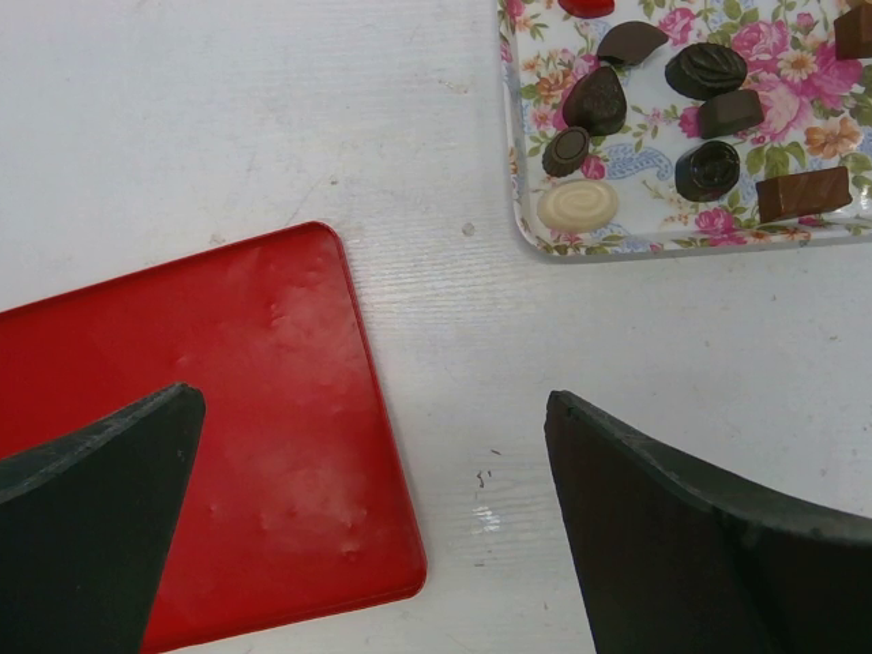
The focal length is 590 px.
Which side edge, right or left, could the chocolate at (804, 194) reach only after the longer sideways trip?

left

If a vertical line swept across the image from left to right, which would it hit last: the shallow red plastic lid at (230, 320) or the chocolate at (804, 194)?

the chocolate

